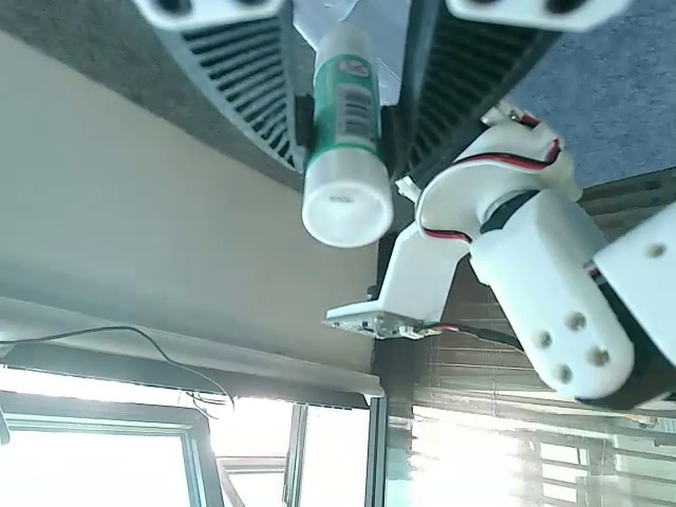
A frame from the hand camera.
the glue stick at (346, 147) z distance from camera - 11.2 cm
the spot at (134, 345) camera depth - 43.2 cm
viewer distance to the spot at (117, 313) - 45.2 cm
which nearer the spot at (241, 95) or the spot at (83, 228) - the spot at (241, 95)
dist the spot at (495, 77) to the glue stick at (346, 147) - 3.6 cm
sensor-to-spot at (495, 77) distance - 8.8 cm
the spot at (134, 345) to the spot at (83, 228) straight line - 12.1 cm
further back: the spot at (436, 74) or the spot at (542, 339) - the spot at (542, 339)
